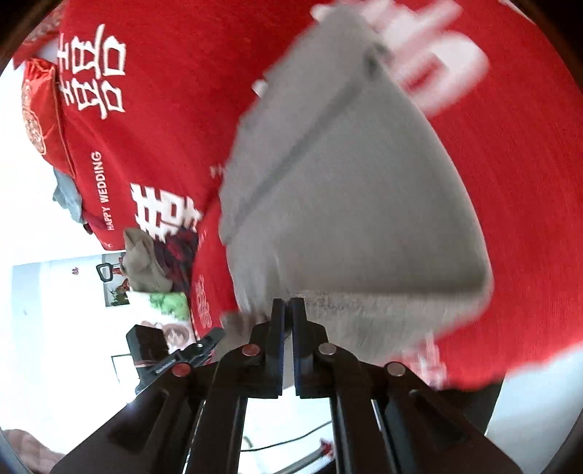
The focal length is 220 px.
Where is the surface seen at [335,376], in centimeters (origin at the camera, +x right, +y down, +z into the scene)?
(1.6, 4.1, 6.2)

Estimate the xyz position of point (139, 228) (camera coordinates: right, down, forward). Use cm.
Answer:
(-58.2, -7.7, 74.7)

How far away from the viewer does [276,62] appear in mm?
288

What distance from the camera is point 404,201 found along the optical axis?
13.2 centimetres

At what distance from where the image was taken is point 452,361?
4.54 inches

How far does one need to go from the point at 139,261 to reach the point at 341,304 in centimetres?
87.2

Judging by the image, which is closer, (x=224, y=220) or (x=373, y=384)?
(x=373, y=384)

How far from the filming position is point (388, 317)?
140 mm

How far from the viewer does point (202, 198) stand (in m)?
0.59

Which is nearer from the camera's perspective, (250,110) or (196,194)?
(250,110)

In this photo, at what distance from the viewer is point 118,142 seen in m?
0.38

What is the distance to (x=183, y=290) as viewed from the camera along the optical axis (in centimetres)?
87.3

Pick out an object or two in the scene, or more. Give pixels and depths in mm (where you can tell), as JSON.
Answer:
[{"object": "beige cloth", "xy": [144, 263], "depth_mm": 783}, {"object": "blue-grey cloth", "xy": [67, 197]}]

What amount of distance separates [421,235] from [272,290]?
19.6cm

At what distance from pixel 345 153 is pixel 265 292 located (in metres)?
0.20

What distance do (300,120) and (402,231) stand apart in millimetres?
171

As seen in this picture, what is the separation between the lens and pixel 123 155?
417 mm

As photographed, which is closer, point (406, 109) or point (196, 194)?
point (406, 109)
